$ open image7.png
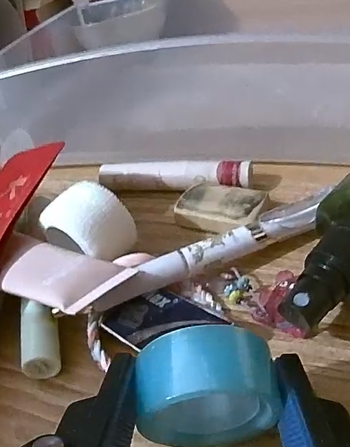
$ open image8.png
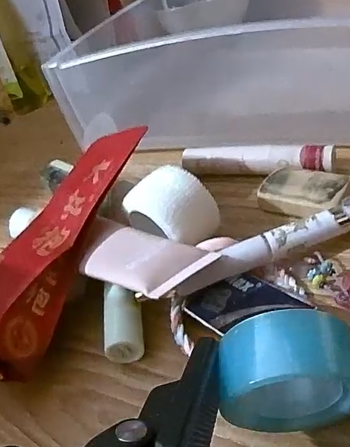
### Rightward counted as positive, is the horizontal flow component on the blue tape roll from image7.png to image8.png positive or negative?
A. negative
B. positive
B. positive

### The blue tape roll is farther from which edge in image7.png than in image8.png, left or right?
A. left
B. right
B. right

